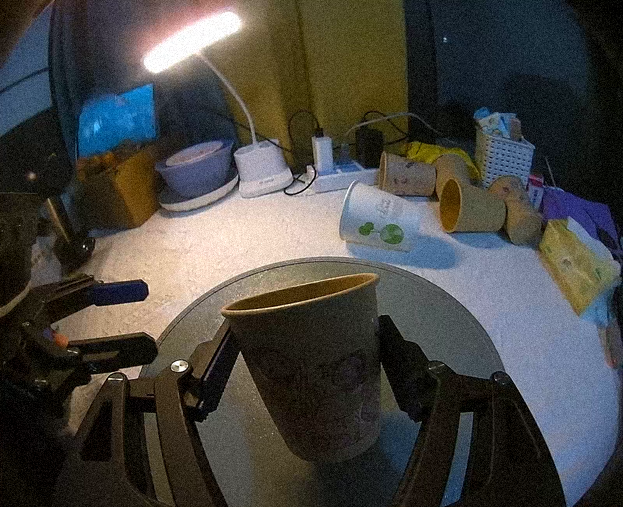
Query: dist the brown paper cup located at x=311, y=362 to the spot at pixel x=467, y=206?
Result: 0.263 metres
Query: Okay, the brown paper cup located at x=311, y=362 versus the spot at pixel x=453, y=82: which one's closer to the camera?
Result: the brown paper cup located at x=311, y=362
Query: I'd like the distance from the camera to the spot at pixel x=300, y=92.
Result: 0.374 metres
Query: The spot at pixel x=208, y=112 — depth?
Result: 0.412 metres
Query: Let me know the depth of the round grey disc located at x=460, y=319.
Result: 0.179 metres
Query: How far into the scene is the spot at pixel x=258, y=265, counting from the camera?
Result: 0.276 metres
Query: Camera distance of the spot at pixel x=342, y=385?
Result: 0.077 metres
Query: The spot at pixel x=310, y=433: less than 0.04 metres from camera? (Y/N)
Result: N
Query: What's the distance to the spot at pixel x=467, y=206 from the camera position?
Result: 0.234 metres
